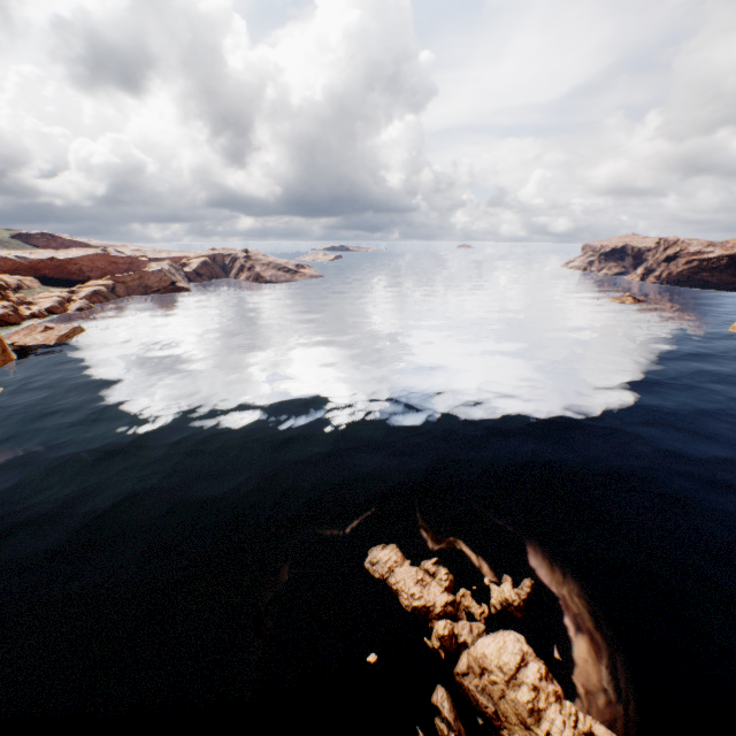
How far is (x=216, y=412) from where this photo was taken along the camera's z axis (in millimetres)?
41531

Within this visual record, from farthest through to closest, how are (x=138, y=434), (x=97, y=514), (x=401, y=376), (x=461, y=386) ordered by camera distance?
(x=401, y=376) → (x=461, y=386) → (x=138, y=434) → (x=97, y=514)

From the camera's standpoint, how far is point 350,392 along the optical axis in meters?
46.2

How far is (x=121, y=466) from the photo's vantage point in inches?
1270

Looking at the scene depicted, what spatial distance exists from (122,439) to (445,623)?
33.6m

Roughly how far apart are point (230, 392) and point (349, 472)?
22455 millimetres

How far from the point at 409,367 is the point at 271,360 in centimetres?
2144

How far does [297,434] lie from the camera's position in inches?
1460

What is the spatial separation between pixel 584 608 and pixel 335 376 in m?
37.1

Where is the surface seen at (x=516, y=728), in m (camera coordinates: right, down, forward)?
(5.88, 14.23, 14.52)

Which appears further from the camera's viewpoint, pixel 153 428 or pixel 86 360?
pixel 86 360

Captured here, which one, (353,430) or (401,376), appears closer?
(353,430)

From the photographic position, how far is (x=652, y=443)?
35.4m

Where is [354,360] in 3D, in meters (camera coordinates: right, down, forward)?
(-2.06, -1.16, 57.31)

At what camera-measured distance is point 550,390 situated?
46.8 meters

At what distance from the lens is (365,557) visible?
2333 centimetres

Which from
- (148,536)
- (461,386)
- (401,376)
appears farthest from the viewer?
(401,376)

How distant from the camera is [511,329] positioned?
243 feet

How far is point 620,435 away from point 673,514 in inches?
443

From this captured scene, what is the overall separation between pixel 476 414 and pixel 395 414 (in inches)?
357

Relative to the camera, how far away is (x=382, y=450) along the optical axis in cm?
3444

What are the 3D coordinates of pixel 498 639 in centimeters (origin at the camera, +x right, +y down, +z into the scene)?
(601, 1252, 1694)
